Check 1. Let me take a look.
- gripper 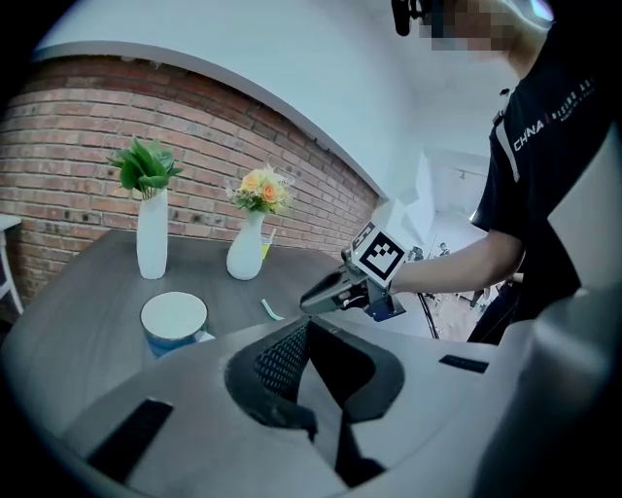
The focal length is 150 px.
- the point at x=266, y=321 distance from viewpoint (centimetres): 28.5
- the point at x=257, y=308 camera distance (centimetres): 31.3
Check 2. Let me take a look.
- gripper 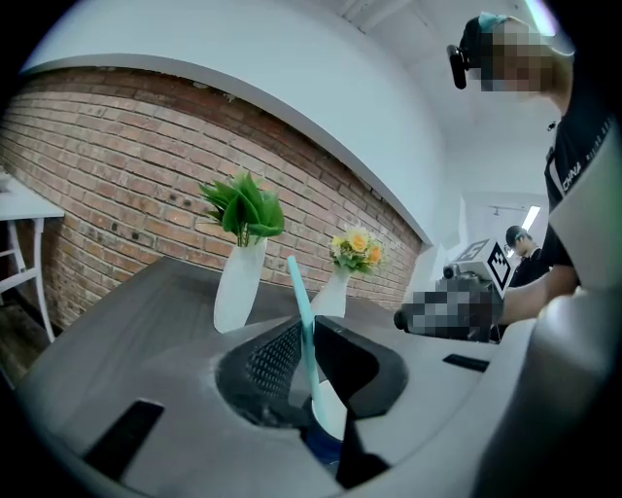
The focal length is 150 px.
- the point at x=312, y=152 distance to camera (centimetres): 63.5
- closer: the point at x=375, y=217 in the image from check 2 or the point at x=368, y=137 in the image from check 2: point at x=368, y=137 in the image from check 2
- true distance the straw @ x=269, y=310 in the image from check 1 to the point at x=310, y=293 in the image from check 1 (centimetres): 11.8
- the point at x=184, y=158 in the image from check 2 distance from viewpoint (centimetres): 39.4
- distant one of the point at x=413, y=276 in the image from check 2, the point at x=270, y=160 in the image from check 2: point at x=413, y=276 in the image from check 2
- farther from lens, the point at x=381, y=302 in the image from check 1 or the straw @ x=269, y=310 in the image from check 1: straw @ x=269, y=310 in the image from check 1
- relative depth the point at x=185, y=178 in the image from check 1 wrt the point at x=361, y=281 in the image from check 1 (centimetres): 25.4
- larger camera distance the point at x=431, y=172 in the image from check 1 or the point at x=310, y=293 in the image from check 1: point at x=431, y=172 in the image from check 1
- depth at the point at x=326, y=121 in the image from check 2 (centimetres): 49.7
